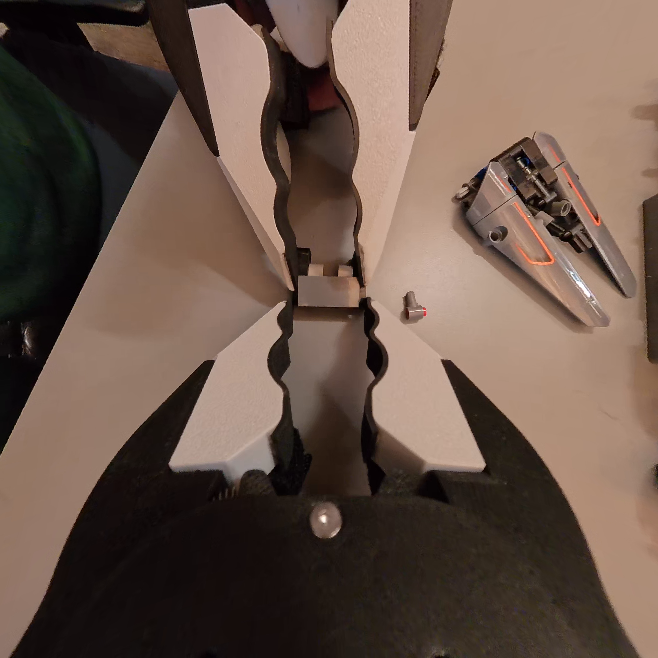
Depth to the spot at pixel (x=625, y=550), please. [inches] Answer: 5.3 inches
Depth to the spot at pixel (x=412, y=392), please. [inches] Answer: 3.2 inches
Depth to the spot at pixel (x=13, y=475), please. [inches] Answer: 5.4 inches
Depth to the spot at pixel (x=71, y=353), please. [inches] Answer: 5.9 inches
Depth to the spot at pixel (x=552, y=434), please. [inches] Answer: 5.7 inches
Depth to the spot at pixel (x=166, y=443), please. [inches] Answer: 2.6 inches
